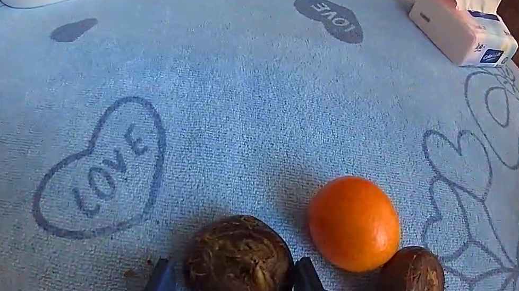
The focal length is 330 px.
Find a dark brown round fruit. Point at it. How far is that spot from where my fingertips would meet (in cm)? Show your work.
Where the fingertips would meet: at (233, 268), depth ≈ 13.1 cm
Dark brown round fruit: at (238, 264), depth ≈ 10.7 cm
Ahead = object depth − fingertip depth = 10.7 − 13.1 = -2.4 cm
Right of the fingertips ≈ 0.2 cm
Down from the fingertips ≈ -0.7 cm
Straight-line distance = √(ahead² + right² + down²) = √((-2.4)² + 0.2² + (-0.7)²) = 2.5 cm
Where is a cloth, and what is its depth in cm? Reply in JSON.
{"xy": [8, 169], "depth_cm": 13.3}
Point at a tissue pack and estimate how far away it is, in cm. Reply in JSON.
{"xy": [471, 35], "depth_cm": 23.3}
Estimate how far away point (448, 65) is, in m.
0.256
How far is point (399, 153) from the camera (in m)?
0.177
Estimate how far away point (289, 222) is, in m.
0.144
